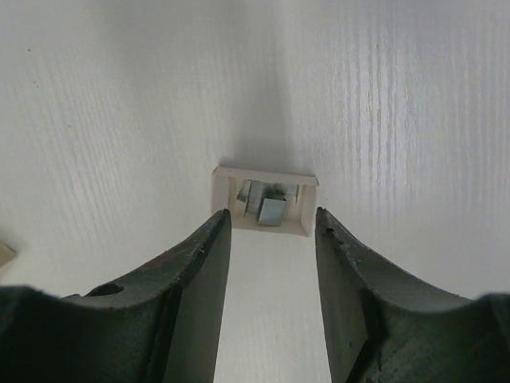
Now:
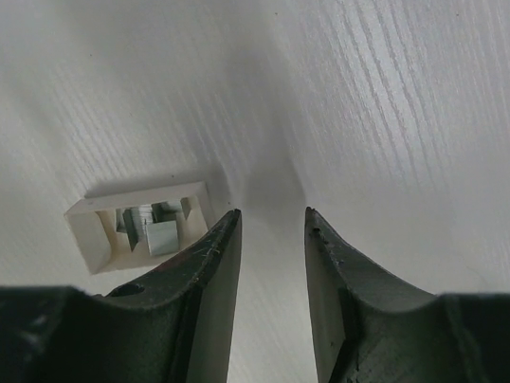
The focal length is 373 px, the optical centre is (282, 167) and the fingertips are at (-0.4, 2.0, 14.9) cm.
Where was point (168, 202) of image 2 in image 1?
[283, 186]
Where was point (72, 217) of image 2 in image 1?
[213, 177]
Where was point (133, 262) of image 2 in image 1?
[244, 225]
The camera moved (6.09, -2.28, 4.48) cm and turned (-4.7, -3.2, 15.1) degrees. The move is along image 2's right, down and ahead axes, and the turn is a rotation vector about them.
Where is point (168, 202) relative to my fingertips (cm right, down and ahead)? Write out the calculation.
Same point in image 1: (283, 186)
Lens distortion: small
Without the rotation = (283, 186) rotated by (4.7, 3.2, -15.1) degrees = (305, 152)
Disparity in x = 305 - 168 = 137 px
Pixels from centre = 305 - 282 = 23 px
Depth = (focal length · move right - pixels from centre · move ahead) / disparity = (373 · 6.09 - 23 · 4.48) / 137 = (2271.57 - 103.04) / 137 = 2168.53 / 137 = 15.8 cm
Right of the camera = (x - centre x) · depth / focal length = (168 - 282) · 15.8 / 373 = -4.8 cm
Down from the camera = (y - centre y) · depth / focal length = (202 - 167) · 15.8 / 373 = 1.5 cm
From the fingertips = (right, down, depth) - fingertips = (-4.8, 1.5, 15.8) - (-0.4, 2.0, 14.9) = (-4.4, -0.5, 0.9) cm
Would the fingertips close on that exact spot? maybe
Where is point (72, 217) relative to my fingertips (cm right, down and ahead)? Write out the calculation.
Same point in image 1: (213, 177)
Lens distortion: small
Without the rotation = (213, 177) rotated by (4.7, 3.2, -15.1) degrees = (235, 162)
Disparity in x = 235 - 72 = 163 px
Pixels from centre = 235 - 282 = -47 px
Depth = (focal length · move right - pixels from centre · move ahead) / disparity = (373 · 6.09 - (-47) · 4.48) / 163 = (2271.57 - (-210.56)) / 163 = 2482.13 / 163 = 15.2 cm
Right of the camera ≈ -8.7 cm
Down from the camera ≈ 2.1 cm
From the fingertips = (right, down, depth) - fingertips = (-8.7, 2.1, 15.2) - (-0.4, 2.0, 14.9) = (-8.3, 0.1, 0.3) cm
Would the fingertips close on that exact spot? no
